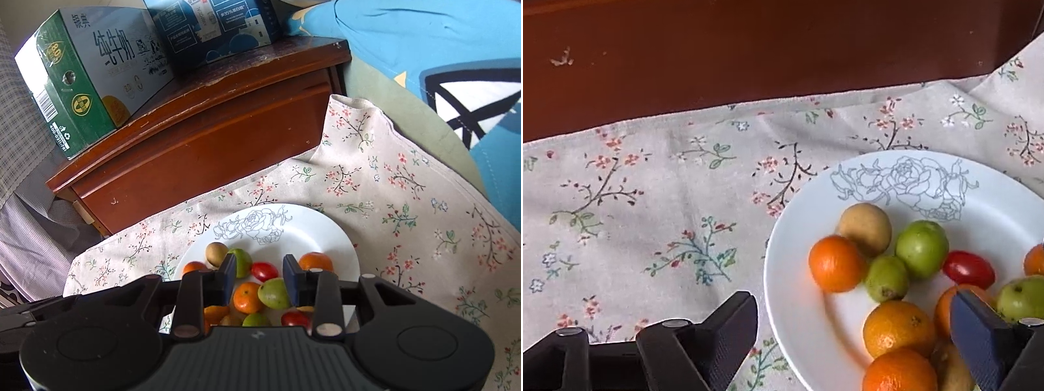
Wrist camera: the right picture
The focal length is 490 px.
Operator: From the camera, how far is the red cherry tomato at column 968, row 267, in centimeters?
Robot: 26.2 centimeters from the camera.
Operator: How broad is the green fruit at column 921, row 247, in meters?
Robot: Maybe 0.028 meters.
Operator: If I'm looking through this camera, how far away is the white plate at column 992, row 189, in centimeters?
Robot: About 32.4 centimeters from the camera.
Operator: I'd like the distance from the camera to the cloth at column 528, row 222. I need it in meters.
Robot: Its depth is about 0.248 meters.
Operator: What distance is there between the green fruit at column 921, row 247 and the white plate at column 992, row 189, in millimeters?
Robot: 96 millimeters
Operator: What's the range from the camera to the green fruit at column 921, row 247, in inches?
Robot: About 10.0 inches from the camera.
